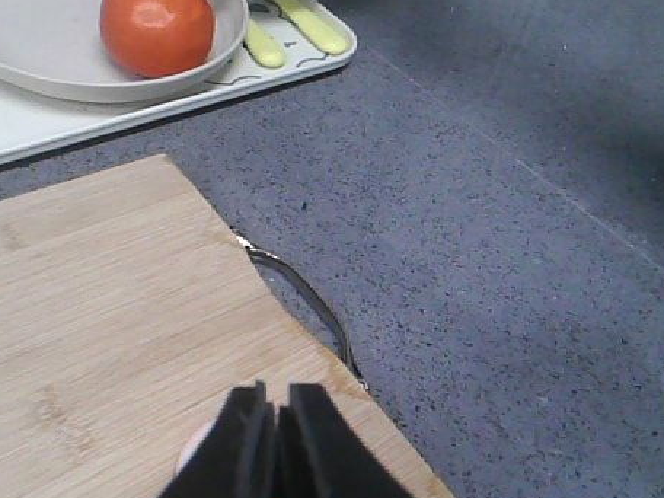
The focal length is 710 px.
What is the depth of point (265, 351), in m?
0.318
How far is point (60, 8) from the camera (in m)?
0.507
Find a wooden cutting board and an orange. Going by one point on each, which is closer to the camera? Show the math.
Wooden cutting board: at (29, 388), depth ≈ 29.0 cm
Orange: at (156, 24), depth ≈ 42.0 cm
Depths: 29.0 < 42.0
Closer to the camera: wooden cutting board
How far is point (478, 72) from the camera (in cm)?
53.6
